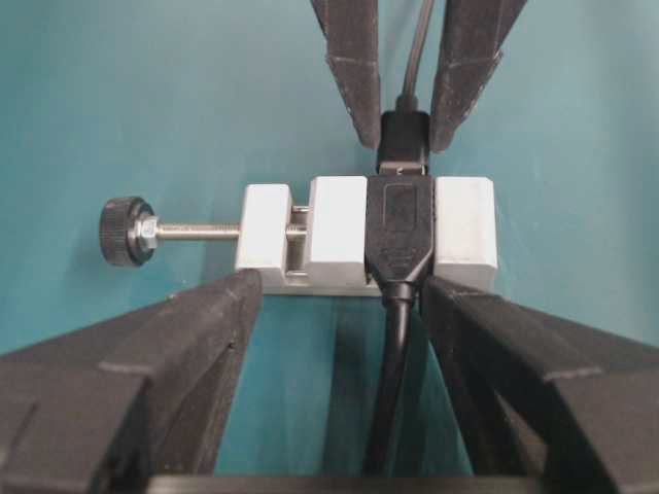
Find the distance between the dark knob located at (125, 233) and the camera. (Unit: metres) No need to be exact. 0.17 m.
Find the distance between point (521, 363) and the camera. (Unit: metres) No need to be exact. 0.10 m.
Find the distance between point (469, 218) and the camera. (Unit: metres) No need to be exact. 0.16 m.
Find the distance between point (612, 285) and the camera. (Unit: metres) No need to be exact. 0.17 m.
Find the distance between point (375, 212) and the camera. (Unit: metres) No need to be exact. 0.16 m.
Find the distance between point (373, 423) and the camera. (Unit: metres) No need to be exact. 0.14 m.
